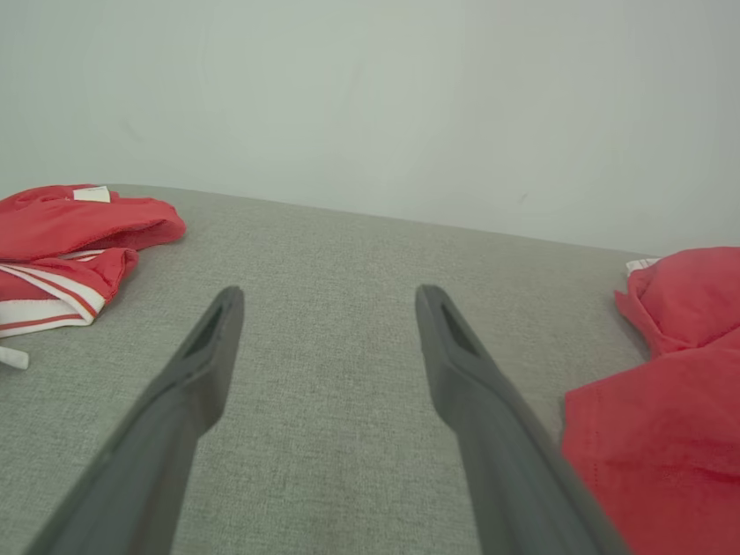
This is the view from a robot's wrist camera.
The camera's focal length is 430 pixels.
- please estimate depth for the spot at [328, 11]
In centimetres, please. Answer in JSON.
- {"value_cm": 54.4}
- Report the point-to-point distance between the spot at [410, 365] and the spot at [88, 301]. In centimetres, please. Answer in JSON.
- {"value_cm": 21.0}
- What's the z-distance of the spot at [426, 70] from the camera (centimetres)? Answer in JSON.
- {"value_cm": 58.2}
